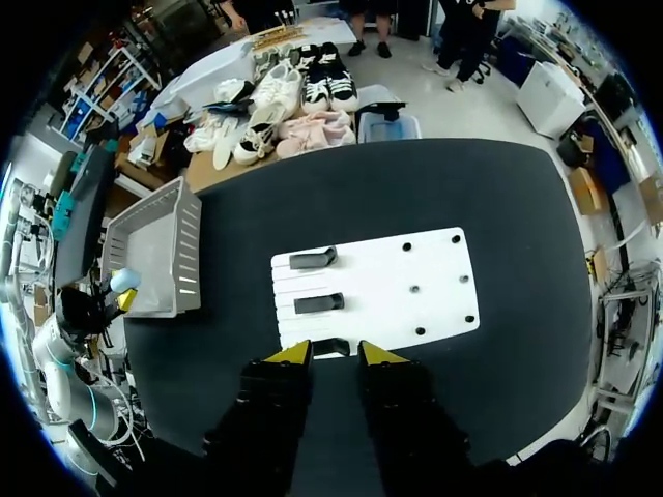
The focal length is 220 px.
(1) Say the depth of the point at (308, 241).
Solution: Approximately 0.330 m.
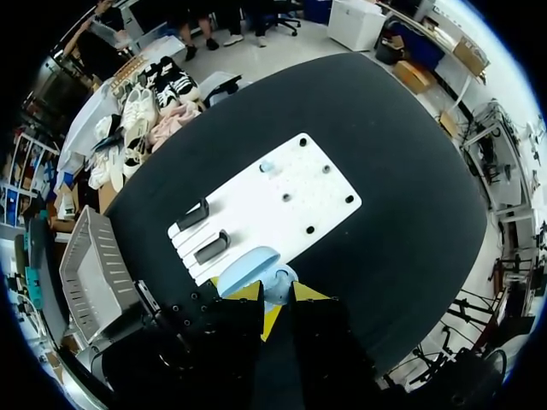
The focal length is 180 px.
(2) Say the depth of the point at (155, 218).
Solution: Approximately 0.289 m.
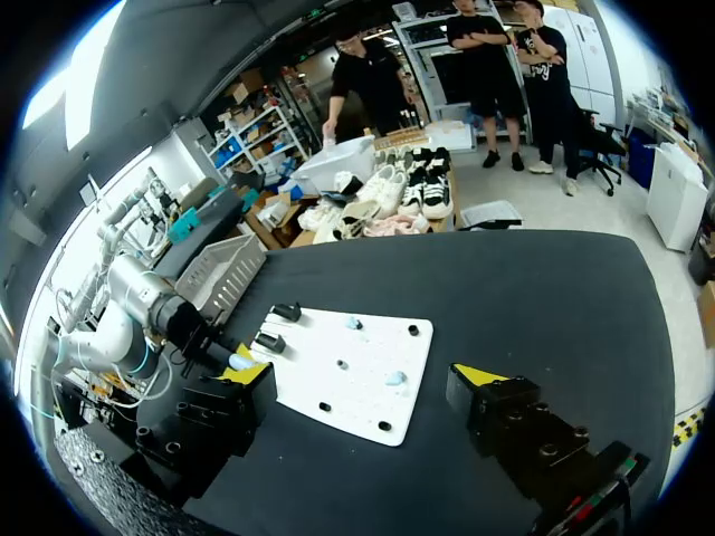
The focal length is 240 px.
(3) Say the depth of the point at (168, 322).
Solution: Approximately 0.244 m.
